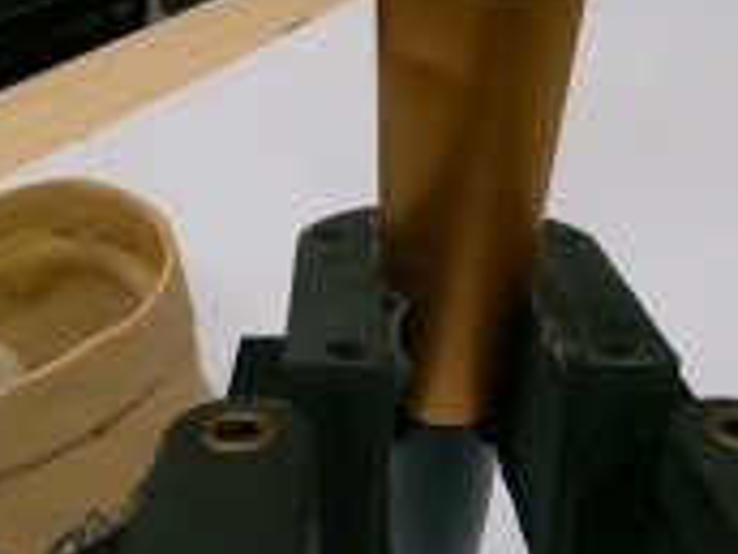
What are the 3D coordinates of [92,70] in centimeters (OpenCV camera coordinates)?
(-13.8, -10.3, 46.8)

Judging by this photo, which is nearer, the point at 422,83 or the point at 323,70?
the point at 422,83

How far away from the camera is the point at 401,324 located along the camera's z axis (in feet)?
0.31

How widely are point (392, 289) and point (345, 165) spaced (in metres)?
0.26

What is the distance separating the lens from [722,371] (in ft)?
0.87

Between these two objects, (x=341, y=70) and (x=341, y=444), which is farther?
(x=341, y=70)

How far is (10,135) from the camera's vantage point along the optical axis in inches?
16.71

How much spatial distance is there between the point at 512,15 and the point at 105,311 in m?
0.18

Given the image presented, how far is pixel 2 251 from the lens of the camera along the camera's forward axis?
8.81 inches

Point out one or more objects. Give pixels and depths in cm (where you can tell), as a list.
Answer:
- bear pot [32, 358]
- makeup brush [478, 165]: 8.4 cm

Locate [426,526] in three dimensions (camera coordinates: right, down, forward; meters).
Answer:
(0.007, 0.029, 0.109)

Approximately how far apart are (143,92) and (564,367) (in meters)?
0.40

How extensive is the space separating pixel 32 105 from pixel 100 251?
248mm

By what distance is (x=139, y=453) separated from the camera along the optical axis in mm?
200

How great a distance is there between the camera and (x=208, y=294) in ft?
1.00

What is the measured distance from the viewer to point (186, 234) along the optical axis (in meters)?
0.33

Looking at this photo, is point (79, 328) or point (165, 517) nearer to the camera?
point (165, 517)

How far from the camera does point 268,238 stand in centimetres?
32.3
